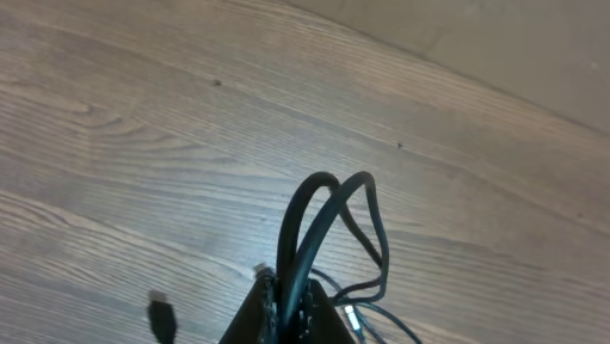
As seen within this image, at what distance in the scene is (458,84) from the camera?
60.1 cm

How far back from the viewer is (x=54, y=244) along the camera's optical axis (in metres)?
0.404

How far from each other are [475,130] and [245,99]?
0.344 m

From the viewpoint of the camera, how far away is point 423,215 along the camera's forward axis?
52.3 centimetres

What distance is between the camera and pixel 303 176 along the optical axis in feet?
1.624

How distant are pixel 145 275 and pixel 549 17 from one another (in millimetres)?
568

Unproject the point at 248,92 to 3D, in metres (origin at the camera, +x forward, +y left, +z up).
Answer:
(0.508, 0.075, 0.105)

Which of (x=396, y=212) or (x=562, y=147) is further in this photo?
(x=562, y=147)

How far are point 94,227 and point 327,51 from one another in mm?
378

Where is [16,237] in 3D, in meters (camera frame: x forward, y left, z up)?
(0.397, 0.303, -0.068)

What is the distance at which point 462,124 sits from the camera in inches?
22.88

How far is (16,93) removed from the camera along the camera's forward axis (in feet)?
1.425

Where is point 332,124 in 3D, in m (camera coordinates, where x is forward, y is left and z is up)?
(0.526, -0.036, 0.064)

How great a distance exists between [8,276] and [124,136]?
0.184 metres

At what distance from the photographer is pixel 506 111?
0.610 m

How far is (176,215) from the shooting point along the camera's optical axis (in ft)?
1.454

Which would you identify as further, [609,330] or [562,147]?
[562,147]

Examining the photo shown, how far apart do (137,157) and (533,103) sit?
59.7 centimetres

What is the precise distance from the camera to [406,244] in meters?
0.506

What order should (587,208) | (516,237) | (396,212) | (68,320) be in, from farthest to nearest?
(587,208), (516,237), (396,212), (68,320)

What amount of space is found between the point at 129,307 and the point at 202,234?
10.5 cm

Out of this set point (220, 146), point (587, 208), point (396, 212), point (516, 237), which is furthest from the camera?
point (587, 208)
